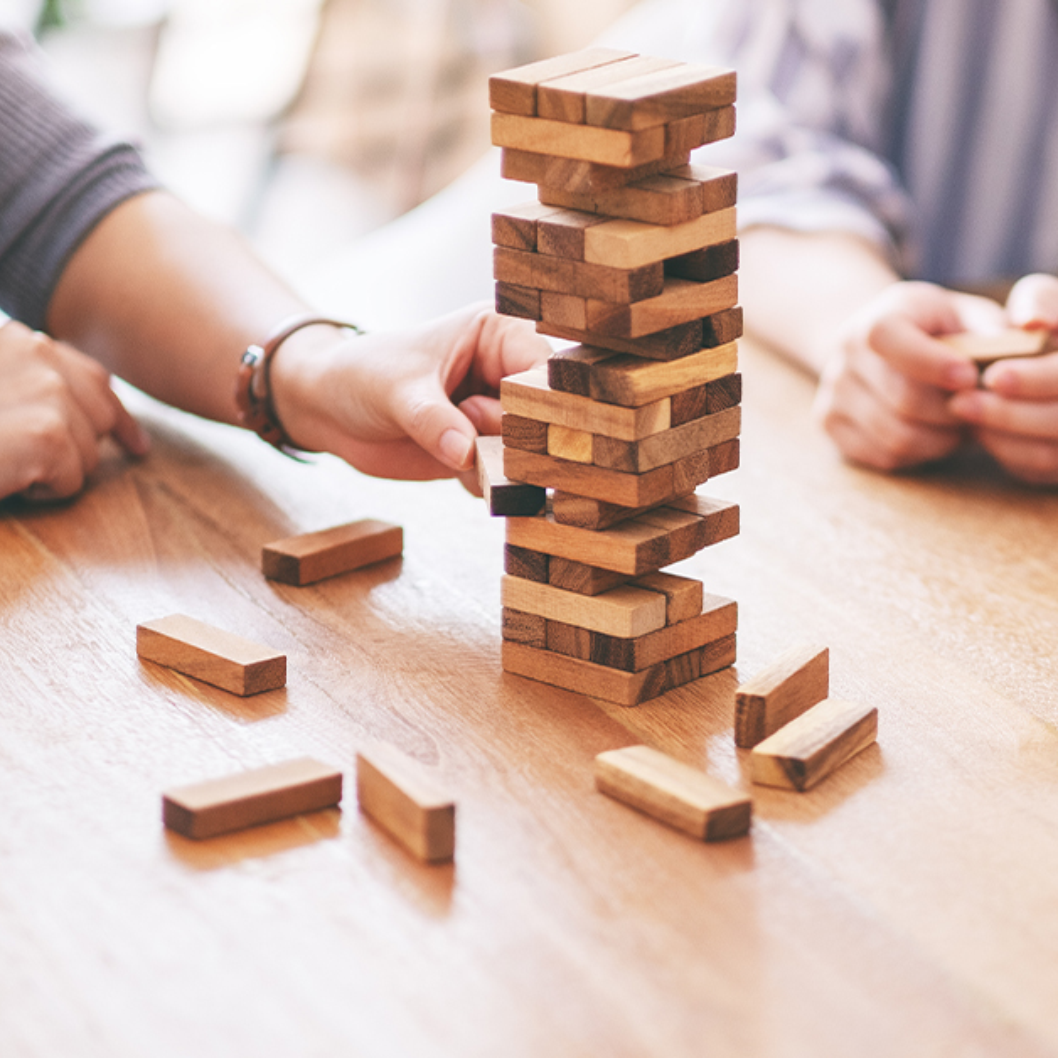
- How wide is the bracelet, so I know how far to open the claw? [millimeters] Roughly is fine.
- Roughly 59 millimeters
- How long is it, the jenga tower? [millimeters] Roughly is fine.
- Roughly 245 millimeters
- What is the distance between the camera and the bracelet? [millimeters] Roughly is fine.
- Roughly 1071 millimeters
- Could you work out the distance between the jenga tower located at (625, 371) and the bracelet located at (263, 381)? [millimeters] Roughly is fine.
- Roughly 302 millimeters
